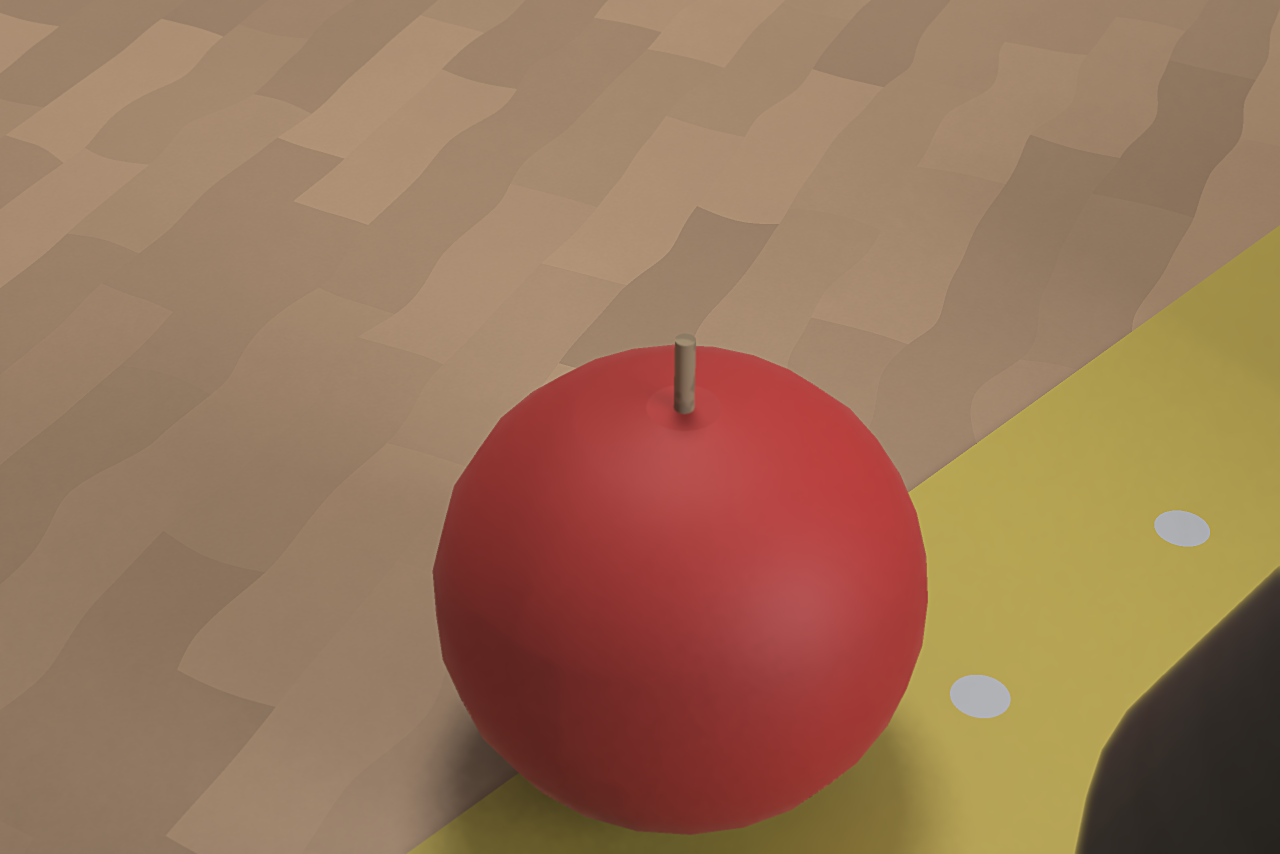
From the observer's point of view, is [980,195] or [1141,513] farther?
[980,195]

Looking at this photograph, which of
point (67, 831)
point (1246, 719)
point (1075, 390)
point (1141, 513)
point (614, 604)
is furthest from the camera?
point (1075, 390)

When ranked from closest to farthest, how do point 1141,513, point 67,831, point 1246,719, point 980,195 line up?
point 1246,719 → point 67,831 → point 1141,513 → point 980,195

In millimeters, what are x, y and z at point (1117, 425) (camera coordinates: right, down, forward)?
(79, 0, 344)

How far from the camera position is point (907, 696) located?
29.5 centimetres

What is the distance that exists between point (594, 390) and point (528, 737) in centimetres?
4.3

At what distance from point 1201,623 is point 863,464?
0.080 meters

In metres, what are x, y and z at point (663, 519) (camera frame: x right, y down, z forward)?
(0.003, 0.011, 0.241)

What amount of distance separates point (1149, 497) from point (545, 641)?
127 millimetres

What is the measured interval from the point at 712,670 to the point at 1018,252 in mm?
170

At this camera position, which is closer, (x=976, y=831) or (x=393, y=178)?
(x=976, y=831)

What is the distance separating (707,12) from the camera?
459 millimetres

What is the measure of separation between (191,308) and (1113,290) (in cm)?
16.6

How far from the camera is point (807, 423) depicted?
253 mm

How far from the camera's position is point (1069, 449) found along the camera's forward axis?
1.112ft

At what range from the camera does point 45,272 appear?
378mm

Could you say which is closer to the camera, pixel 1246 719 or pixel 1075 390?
pixel 1246 719

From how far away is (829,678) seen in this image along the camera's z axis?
9.62 inches

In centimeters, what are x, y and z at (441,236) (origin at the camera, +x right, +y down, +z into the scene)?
(-3.7, -3.6, 38.8)

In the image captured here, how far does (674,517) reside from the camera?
24.1cm

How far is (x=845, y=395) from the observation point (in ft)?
1.150

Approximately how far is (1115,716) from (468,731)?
0.299 feet

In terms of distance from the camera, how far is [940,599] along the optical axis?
12.23 inches
